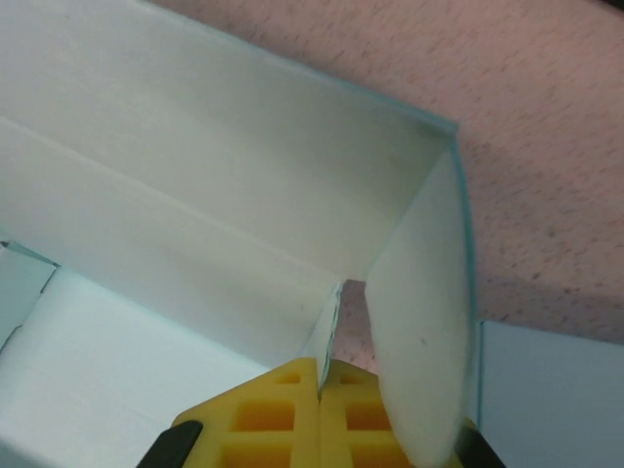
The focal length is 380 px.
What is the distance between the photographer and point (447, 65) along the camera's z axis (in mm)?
282

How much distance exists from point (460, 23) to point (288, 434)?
0.33 meters

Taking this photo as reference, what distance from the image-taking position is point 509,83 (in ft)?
0.92

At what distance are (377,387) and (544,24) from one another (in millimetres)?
349

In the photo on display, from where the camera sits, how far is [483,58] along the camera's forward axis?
0.29 metres

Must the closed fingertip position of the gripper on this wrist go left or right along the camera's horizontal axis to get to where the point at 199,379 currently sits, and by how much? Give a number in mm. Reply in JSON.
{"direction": "left", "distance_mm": 59}

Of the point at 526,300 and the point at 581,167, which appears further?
the point at 581,167

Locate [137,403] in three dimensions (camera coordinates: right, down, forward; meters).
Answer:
(-0.089, 0.083, 0.191)

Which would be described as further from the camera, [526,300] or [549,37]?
[549,37]

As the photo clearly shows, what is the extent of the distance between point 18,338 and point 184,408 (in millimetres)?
97

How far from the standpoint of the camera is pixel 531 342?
177 mm

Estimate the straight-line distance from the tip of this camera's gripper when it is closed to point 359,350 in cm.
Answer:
12.3

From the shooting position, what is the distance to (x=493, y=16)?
30.2cm

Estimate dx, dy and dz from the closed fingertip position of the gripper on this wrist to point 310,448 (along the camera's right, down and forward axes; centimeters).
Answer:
(-0.2, -0.4, -3.7)

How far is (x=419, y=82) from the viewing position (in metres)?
0.28

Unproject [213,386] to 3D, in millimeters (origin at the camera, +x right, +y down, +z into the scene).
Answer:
(-51, 75, 192)

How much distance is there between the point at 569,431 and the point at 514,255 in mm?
102

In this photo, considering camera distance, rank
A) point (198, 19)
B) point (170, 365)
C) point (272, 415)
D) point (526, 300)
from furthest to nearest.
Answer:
1. point (198, 19)
2. point (526, 300)
3. point (170, 365)
4. point (272, 415)

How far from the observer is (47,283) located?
0.21 meters

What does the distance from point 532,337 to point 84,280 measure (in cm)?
23.3

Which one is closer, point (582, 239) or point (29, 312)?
point (29, 312)

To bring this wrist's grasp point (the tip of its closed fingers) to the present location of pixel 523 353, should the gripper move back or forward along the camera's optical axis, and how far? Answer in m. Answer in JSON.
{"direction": "forward", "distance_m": 0.082}

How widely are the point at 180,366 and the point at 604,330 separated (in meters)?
0.24

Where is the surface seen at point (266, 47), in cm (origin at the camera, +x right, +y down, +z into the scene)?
(-3.4, -14.0, 27.8)

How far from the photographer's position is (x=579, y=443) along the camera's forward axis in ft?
0.54

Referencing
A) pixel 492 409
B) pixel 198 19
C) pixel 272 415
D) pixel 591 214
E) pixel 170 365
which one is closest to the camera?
pixel 272 415

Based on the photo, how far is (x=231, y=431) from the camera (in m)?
0.06
